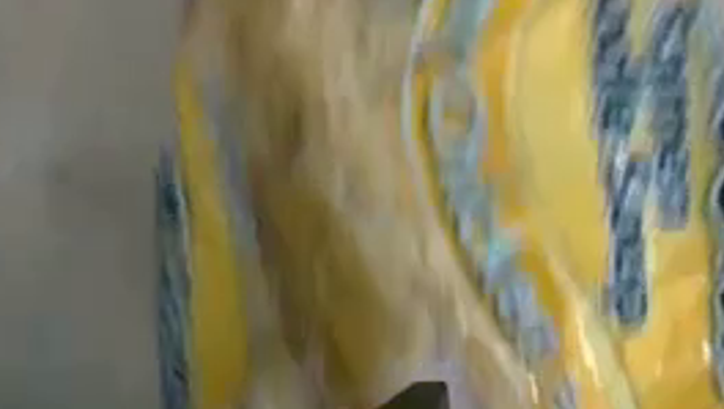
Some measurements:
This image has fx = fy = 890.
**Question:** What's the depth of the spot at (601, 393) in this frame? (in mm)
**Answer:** 138

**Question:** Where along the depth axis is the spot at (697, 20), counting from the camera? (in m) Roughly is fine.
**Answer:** 0.14

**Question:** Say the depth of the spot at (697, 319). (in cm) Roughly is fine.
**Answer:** 14

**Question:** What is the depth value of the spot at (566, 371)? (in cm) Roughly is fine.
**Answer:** 14

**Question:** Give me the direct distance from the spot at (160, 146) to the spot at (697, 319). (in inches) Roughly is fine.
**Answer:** 4

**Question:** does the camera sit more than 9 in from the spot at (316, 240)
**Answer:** No.

